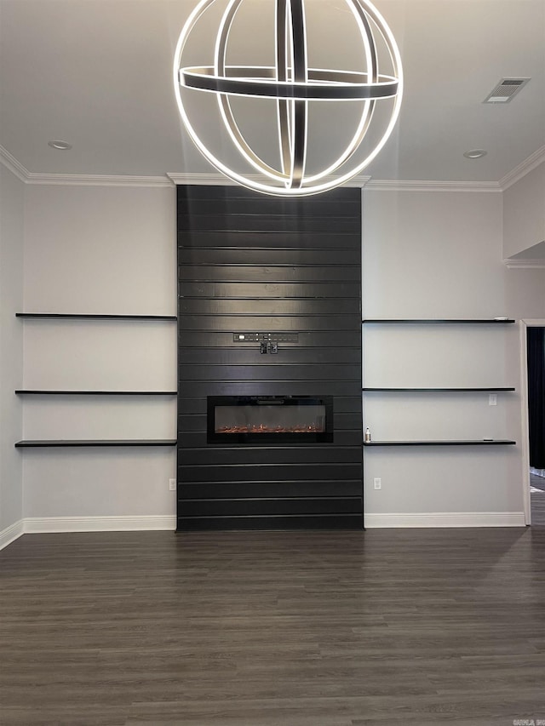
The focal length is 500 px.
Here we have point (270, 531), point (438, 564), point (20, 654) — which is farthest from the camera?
point (270, 531)

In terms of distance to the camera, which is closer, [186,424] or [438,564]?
[438,564]

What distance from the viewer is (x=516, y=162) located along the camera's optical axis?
4.32 m

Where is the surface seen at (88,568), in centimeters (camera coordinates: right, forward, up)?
(-135, 370, -151)

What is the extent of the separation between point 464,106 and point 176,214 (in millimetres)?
2538

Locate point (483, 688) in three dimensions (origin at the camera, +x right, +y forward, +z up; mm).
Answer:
(946, 2266, -1460)

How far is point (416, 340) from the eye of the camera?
15.8ft

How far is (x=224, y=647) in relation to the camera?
8.59 feet

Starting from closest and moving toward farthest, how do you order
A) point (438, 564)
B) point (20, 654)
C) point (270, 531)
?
point (20, 654), point (438, 564), point (270, 531)

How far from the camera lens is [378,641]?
2652 mm

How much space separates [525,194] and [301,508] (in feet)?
11.3

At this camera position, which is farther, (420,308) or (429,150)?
(420,308)

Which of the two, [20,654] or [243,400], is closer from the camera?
[20,654]

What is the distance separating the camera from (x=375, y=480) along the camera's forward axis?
473 centimetres

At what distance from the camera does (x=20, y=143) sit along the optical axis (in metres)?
3.95

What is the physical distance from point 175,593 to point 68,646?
0.77m

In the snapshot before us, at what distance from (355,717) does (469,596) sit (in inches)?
56.8

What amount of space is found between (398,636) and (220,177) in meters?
3.87

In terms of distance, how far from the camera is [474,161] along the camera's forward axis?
14.1 ft

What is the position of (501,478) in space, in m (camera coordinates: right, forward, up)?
(2.17, 4.80, -1.10)

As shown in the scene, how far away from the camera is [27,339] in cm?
460

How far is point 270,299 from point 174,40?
2.31 meters

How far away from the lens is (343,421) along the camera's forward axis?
15.3ft
